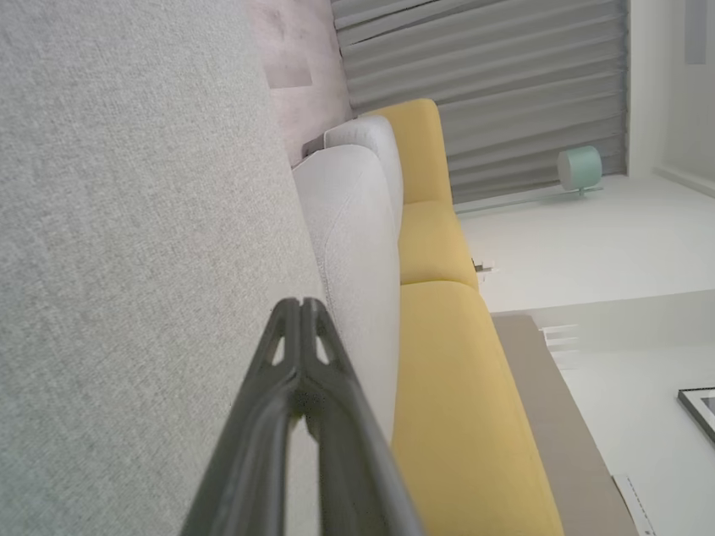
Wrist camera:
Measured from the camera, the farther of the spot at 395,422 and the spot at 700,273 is the spot at 700,273.
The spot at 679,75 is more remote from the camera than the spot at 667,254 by 0.9 m.
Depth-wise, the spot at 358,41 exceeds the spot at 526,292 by 1.2 m.
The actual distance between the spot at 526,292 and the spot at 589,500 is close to 1.2 m.
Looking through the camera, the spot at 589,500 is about 1.1 m away.
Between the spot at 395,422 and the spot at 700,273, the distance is 1.8 m.
